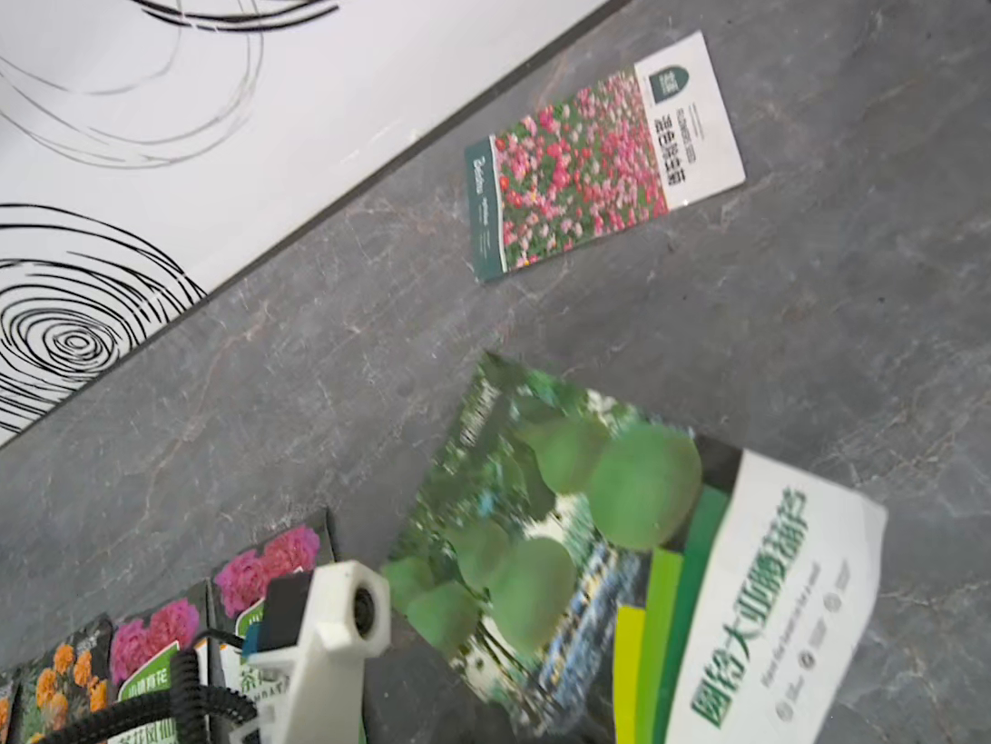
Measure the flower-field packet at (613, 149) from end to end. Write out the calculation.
True span: about 17.5 cm
Opposite edges: (467, 207), (724, 106)
Span in pixels = sqrt((724 - 467)^2 + (207 - 106)^2) = 276 px
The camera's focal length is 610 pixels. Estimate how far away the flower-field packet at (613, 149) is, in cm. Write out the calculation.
Depth = focal length * true span / span in pixels = 610 * 17.5 / 276 = 38.7 cm
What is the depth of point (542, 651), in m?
0.218
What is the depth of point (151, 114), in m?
0.461
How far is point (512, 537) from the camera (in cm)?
24.5
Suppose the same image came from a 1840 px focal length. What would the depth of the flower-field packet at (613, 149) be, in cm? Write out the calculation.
Depth = focal length * true span / span in pixels = 1840 * 17.5 / 276 = 116.7 cm
